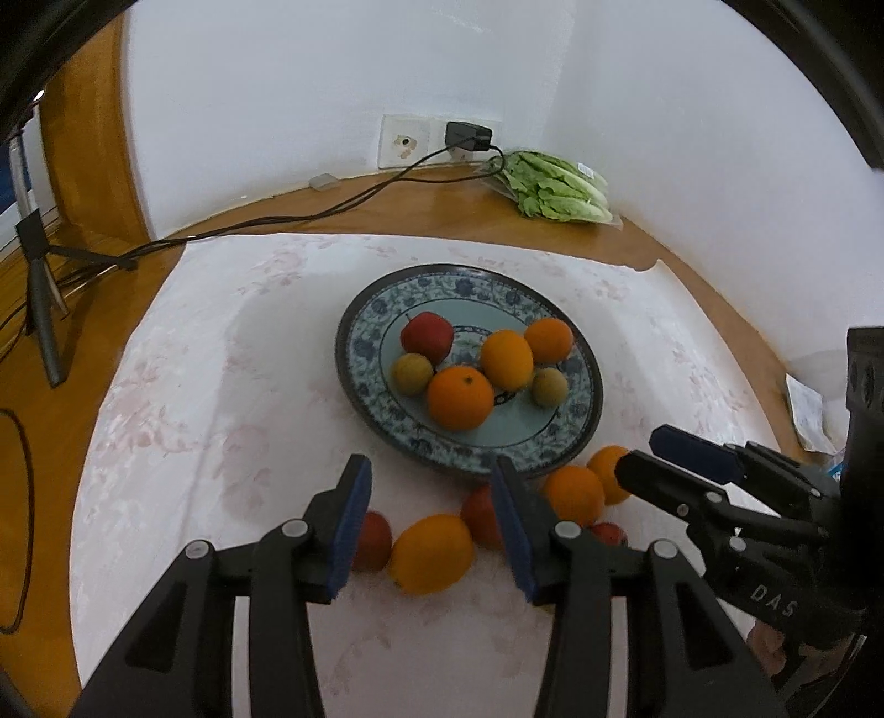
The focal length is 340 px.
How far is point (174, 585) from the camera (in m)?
0.050
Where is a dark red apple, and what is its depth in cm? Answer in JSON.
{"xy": [428, 335], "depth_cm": 19.2}
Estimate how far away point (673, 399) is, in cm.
23.9
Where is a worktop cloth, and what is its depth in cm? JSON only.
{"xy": [225, 417], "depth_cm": 16.9}
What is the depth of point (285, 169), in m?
0.343
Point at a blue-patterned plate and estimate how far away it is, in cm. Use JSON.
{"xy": [483, 302], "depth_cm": 25.7}
